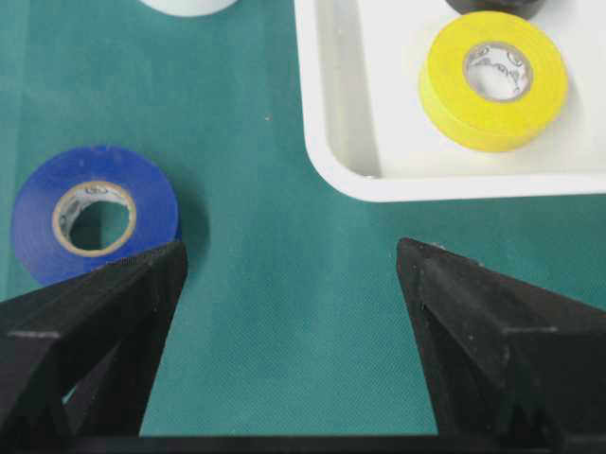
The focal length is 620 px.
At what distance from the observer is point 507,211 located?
1.035ft

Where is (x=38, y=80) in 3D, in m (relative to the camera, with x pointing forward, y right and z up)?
(0.321, -0.137, 0.081)

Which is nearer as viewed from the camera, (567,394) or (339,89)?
(567,394)

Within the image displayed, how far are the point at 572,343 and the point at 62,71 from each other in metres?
0.307

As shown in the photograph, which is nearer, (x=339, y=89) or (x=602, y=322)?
(x=602, y=322)

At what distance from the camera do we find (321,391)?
0.911ft

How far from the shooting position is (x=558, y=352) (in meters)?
0.083

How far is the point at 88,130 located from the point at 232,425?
6.48 inches

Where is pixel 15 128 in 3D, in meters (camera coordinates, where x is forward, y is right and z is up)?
(0.311, -0.144, 0.055)

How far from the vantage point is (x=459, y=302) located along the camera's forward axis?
107mm

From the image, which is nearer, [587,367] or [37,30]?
[587,367]

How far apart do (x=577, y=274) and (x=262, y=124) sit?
17.7cm

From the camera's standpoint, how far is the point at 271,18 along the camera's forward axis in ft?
1.132

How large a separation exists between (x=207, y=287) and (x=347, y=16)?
17.4cm

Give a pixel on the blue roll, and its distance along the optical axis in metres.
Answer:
[91,213], 0.298 metres

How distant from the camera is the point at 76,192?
286 mm

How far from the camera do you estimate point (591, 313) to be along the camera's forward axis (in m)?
0.096

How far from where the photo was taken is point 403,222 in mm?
309
